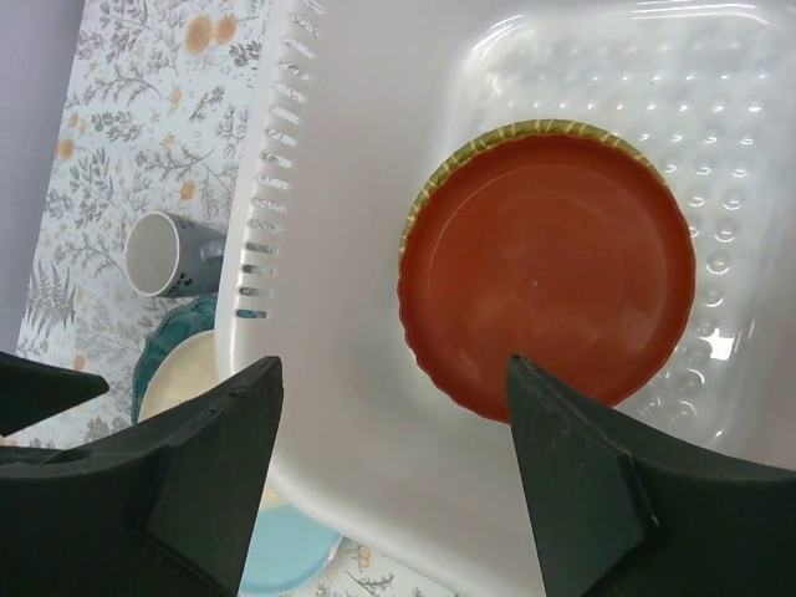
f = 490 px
Input: how far ahead of the gripper tips is the yellow plate at (496,137) along its axis
Round it. Reply in plain English.
Output: That'd be 0.21 meters.
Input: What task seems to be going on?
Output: Moving dishes into or out of a tub
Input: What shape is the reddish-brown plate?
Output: Round, with a wavy edge
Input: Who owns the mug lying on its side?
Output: The photo can't show who owns the mug.
Input: For the next grasp on the yellow plate at (496,137), shift left or shift right? Reply in plain English.
Output: Looks like right.
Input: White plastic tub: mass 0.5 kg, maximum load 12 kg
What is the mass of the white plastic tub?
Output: 0.5 kg
